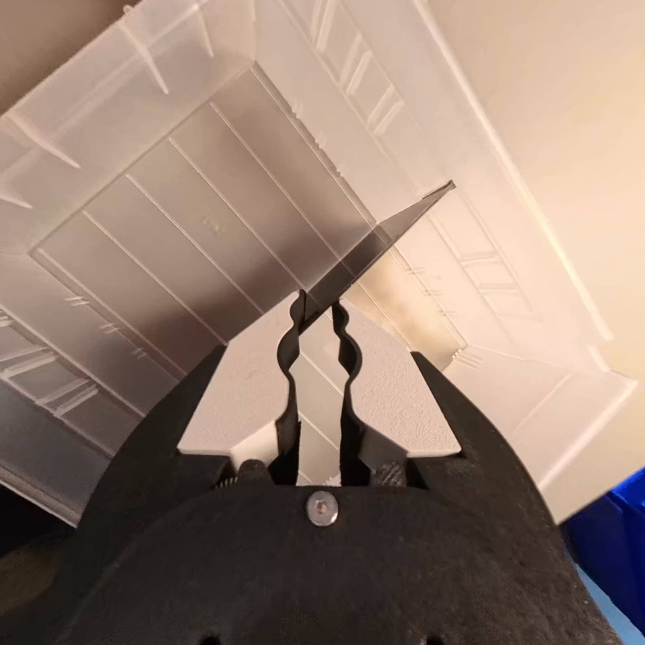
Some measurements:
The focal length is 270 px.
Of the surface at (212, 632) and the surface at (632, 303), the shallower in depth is the surface at (212, 632).
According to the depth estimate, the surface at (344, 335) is 10.5 cm from the camera.
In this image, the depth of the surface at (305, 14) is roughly 13.0 cm.
